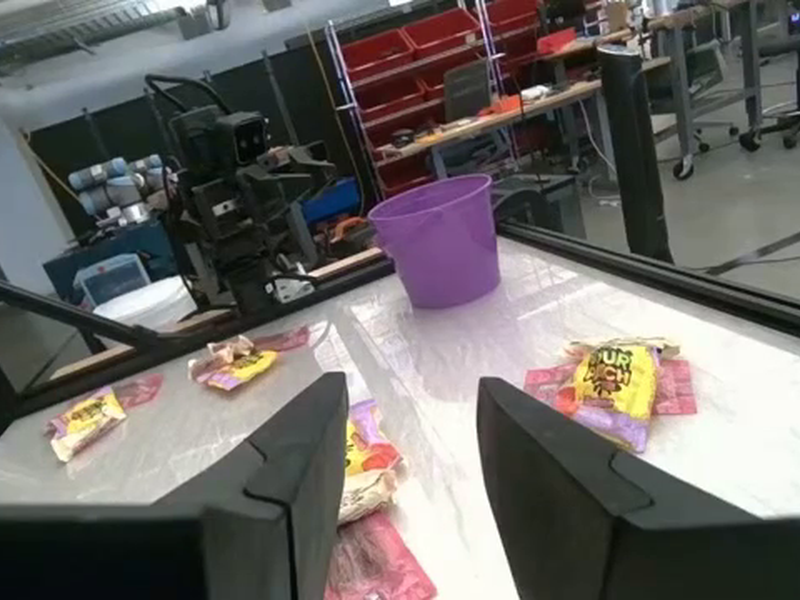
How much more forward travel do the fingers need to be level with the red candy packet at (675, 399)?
~0.209 m
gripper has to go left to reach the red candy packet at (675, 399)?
Nope
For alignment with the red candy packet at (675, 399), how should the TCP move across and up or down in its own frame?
Right by 0.190 m and down by 0.125 m
